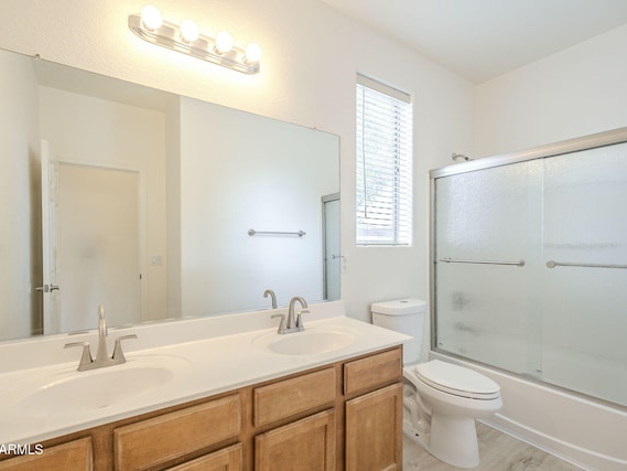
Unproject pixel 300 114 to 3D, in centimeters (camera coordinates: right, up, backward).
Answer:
(-8, 70, -179)

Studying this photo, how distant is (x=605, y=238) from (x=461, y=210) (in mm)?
865

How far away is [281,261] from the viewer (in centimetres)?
173

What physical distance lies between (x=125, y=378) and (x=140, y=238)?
554 mm

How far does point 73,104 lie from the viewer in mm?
1214

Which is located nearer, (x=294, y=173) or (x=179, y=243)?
(x=179, y=243)

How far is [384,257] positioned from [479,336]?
0.99 m

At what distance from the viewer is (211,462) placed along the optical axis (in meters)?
0.95

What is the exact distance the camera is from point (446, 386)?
1653 millimetres

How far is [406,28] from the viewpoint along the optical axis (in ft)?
6.95

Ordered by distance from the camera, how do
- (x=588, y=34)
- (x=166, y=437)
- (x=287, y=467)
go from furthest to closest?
(x=588, y=34) → (x=287, y=467) → (x=166, y=437)

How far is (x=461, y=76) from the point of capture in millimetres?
2753

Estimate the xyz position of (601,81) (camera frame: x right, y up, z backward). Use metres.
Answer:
(2.03, 1.09, -2.18)

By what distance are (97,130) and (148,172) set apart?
9.1 inches

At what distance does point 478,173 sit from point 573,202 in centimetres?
61

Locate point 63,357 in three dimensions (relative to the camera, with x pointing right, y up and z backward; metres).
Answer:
(-0.90, -0.44, -1.13)

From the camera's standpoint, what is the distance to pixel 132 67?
1316 mm

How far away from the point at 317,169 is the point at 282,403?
4.16 ft

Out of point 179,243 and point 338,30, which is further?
point 338,30

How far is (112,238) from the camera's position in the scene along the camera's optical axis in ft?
4.24

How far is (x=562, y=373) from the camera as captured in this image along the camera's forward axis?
1.93 metres

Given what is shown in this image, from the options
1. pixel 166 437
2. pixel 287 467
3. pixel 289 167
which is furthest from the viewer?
pixel 289 167

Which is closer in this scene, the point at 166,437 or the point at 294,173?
the point at 166,437
